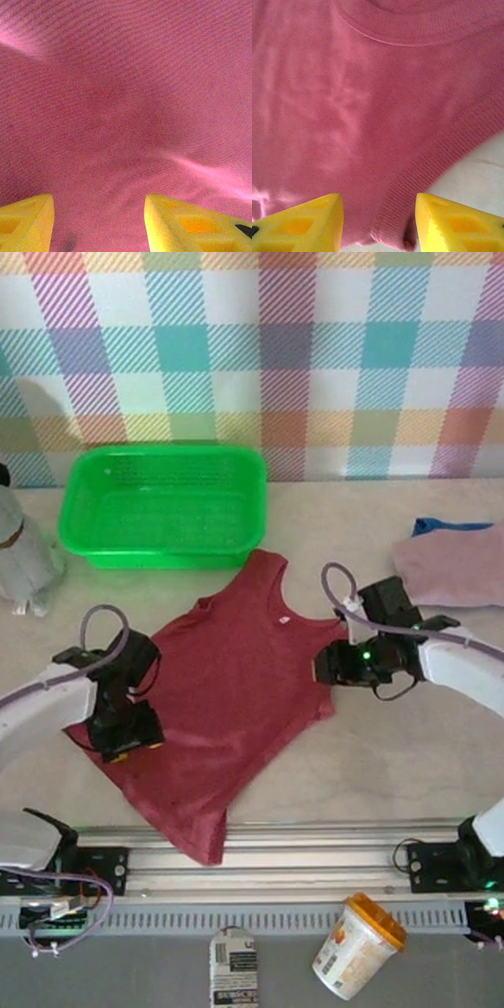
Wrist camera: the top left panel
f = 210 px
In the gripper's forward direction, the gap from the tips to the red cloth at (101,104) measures 1.4 centimetres.
